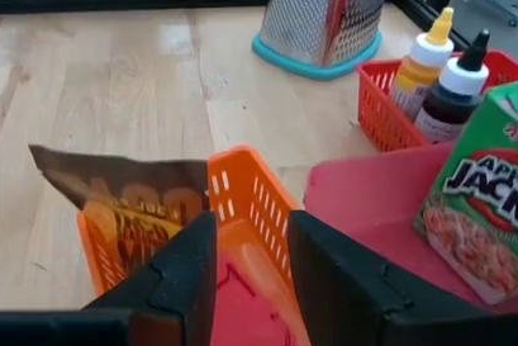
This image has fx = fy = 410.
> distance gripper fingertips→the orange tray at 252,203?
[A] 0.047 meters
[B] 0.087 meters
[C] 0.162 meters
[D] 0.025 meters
C
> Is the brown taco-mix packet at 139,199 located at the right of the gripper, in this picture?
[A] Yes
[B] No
B
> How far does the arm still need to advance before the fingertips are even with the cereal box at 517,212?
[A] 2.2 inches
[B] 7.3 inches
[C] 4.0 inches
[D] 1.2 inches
C
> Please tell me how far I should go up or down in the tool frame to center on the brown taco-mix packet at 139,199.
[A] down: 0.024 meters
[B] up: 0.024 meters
A
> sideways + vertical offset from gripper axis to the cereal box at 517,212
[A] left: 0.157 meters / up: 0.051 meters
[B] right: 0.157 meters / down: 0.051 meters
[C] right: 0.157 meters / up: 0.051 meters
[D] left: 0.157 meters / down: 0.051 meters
B
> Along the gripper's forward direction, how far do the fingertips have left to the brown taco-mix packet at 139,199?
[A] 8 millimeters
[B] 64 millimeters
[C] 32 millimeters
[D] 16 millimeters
B
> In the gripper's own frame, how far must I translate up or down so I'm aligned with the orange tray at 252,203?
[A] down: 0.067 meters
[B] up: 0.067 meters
A
